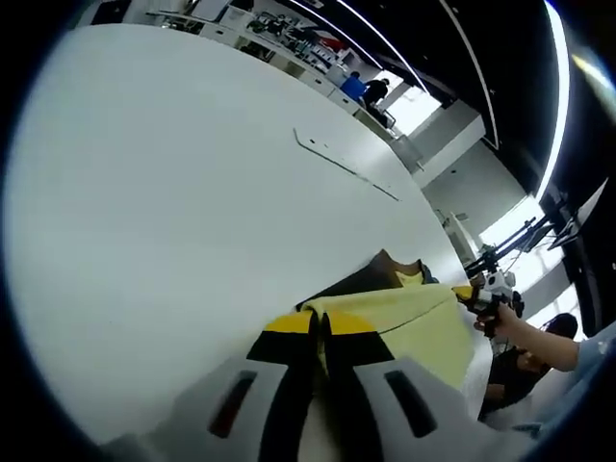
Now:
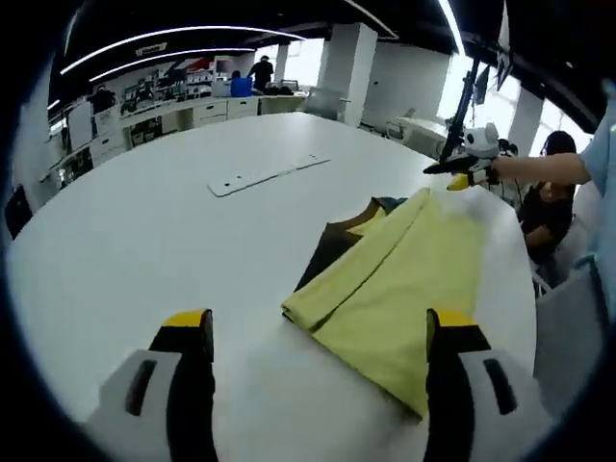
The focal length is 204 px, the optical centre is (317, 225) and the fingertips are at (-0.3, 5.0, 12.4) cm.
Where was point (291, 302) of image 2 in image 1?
[320, 304]
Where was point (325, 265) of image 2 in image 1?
[363, 288]
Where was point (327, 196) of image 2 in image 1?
[385, 227]
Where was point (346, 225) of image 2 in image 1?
[394, 266]
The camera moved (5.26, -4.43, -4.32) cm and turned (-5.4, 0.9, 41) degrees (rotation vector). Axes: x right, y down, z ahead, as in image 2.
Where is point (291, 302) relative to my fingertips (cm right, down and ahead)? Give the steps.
In image 1: (320, 304)
Lens distortion: small
Without the rotation = (320, 304) rotated by (5.4, -0.9, -41) degrees = (360, 265)
Parallax in x = 360 - 291 = 69 px
Pixels from centre = 360 - 317 = 43 px
Depth = (focal length * move right - pixels from centre * move ahead) / parallax = (204 * 5.26 - 43 * (-4.32)) / 69 = (1073.04 - (-185.76)) / 69 = 1258.8 / 69 = 18.2 cm
Right of the camera ≈ -2.5 cm
Down from the camera ≈ 7.3 cm
Offset = (right, down, depth) - fingertips = (-2.5, 7.3, 18.2) - (-0.3, 5.0, 12.4) = (-2.2, 2.3, 5.8) cm
Between the fingers? no
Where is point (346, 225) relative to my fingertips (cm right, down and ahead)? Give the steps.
In image 1: (394, 266)
Lens distortion: too large to triangulate
Estimated depth ≈ 28.3 cm
Right of the camera = (x - centre x) * depth / focal length = (346 - 317) * 28.3 / 204 = 4.0 cm
Down from the camera = (y - centre y) * depth / focal length = (225 - 225) * 28.3 / 204 = 0.0 cm
Offset = (right, down, depth) - fingertips = (4.0, 0.0, 28.3) - (-0.3, 5.0, 12.4) = (4.3, -5.0, 15.9) cm
Between the fingers? no
